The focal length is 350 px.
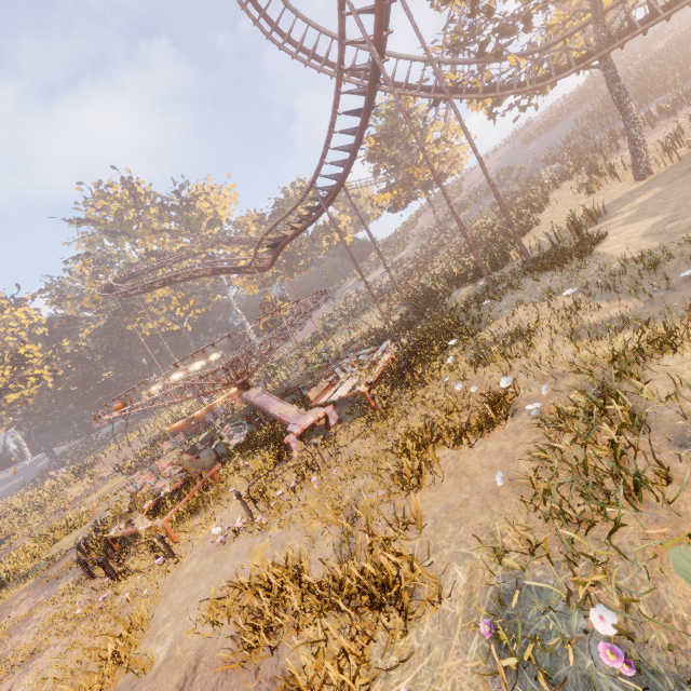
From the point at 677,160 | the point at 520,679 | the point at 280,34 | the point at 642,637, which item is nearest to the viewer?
the point at 642,637

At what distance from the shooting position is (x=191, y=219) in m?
59.0

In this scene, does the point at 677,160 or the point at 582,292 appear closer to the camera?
the point at 582,292

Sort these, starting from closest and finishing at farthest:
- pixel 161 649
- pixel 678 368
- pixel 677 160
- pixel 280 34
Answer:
1. pixel 678 368
2. pixel 161 649
3. pixel 677 160
4. pixel 280 34

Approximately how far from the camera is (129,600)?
695 centimetres

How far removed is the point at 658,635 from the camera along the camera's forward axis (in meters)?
2.50

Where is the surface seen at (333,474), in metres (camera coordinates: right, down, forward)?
(-0.27, 2.84, 7.59)

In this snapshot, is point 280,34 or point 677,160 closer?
point 677,160

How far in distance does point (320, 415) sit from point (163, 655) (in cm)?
626

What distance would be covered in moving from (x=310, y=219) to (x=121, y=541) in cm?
1779

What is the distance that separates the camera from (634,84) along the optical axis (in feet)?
121

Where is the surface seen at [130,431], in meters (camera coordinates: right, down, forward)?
(-41.93, 16.71, 67.25)

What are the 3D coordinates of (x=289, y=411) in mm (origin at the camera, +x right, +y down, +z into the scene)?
(-1868, 2231, 11609)

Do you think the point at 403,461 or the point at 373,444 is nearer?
the point at 403,461

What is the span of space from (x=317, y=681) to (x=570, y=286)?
416 inches

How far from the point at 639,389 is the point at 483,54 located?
18939 mm

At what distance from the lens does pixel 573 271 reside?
10.7 metres

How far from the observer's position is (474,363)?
8273 millimetres

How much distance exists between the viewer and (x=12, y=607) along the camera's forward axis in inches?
427

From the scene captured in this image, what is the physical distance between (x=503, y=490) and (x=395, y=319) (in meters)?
24.0

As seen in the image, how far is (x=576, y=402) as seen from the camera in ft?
16.6

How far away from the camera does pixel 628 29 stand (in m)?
17.2

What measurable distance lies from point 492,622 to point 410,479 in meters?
2.52
